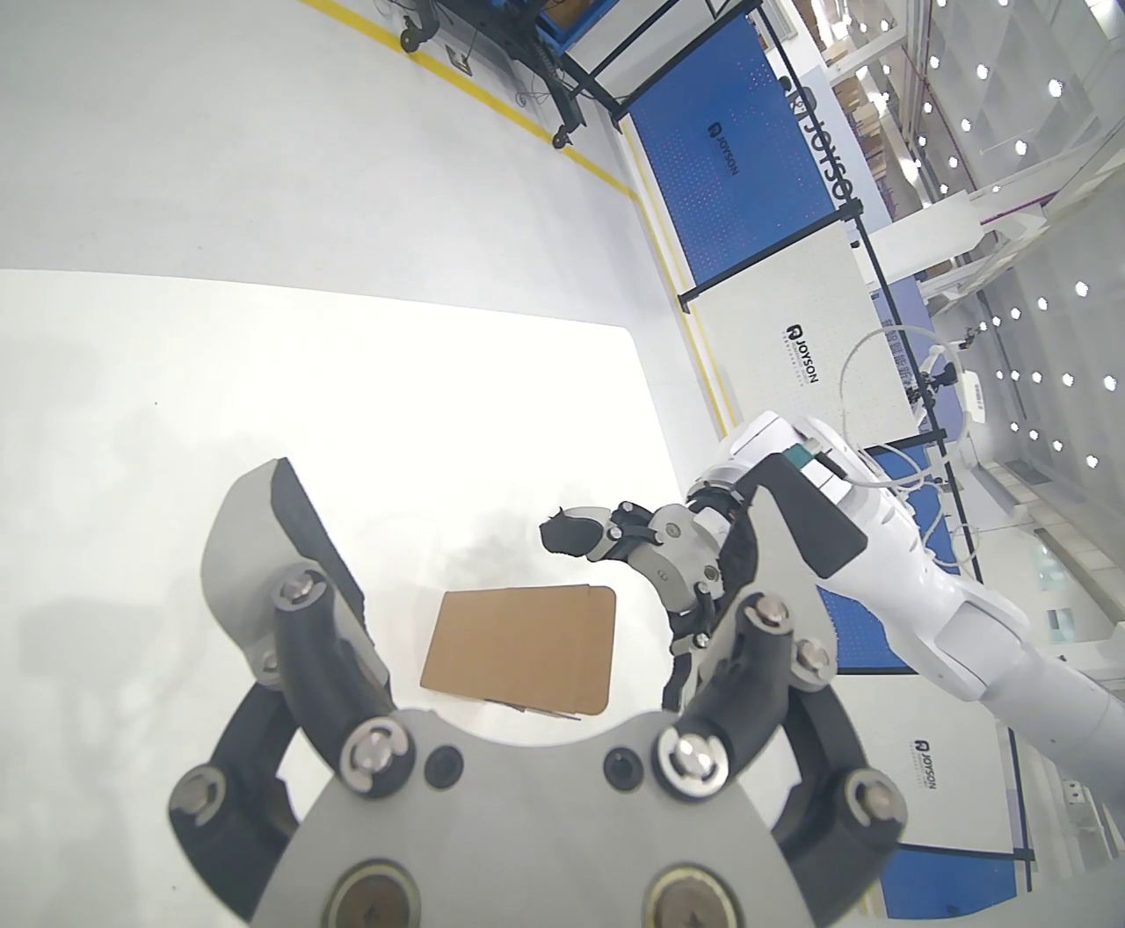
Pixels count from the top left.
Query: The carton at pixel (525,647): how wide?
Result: 7.6 centimeters
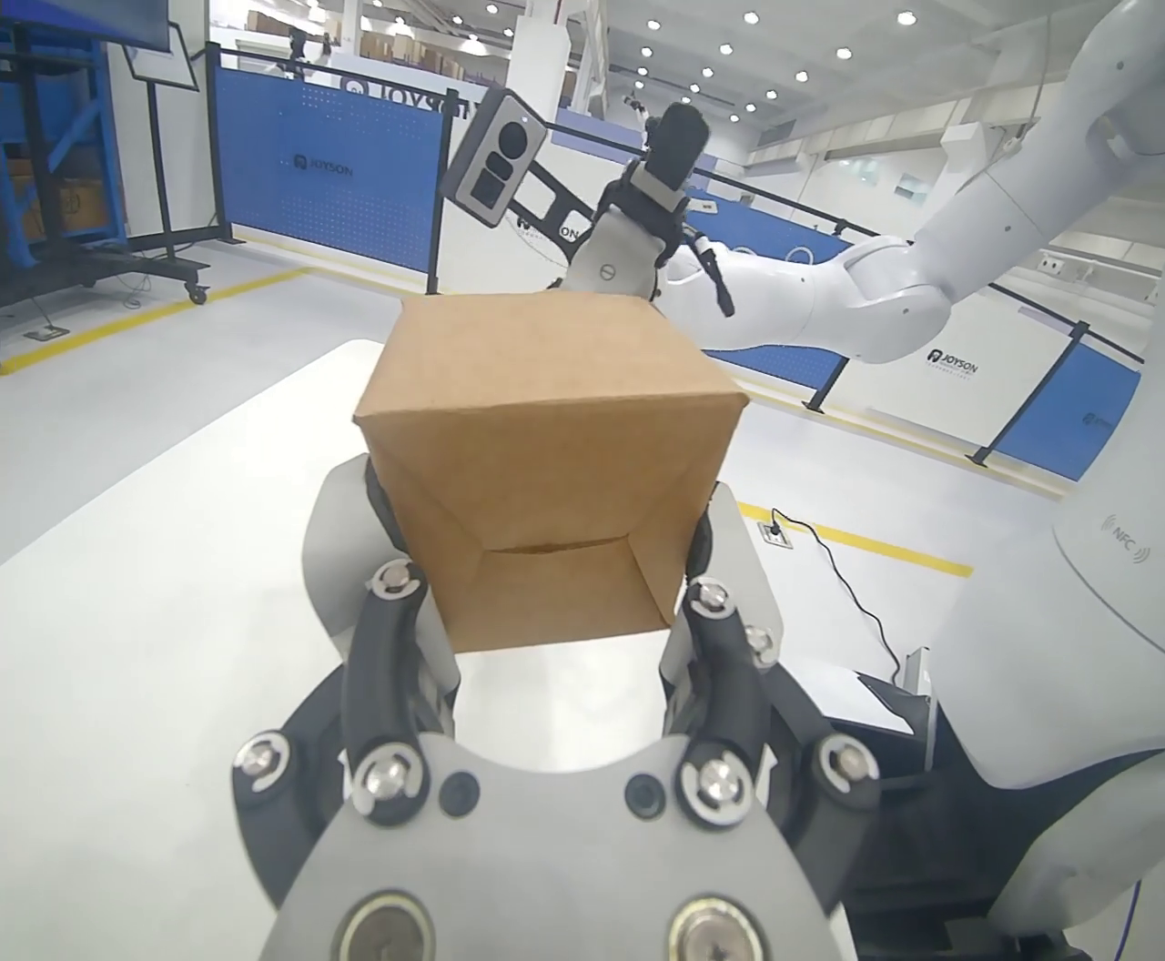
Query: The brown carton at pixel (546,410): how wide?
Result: 7.7 centimeters
